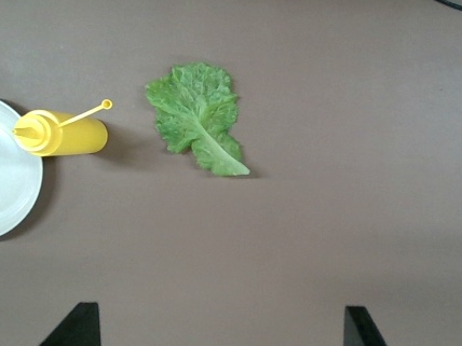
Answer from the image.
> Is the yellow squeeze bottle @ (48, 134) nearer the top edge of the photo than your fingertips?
yes
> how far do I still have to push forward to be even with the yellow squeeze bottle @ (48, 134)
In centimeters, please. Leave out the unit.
26.1
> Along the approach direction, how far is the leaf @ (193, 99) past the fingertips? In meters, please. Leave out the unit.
0.395
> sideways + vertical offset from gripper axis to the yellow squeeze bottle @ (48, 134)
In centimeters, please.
19.1 left, then 5.9 up
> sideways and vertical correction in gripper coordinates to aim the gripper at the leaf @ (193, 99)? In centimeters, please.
6.3 left, then 9.8 up
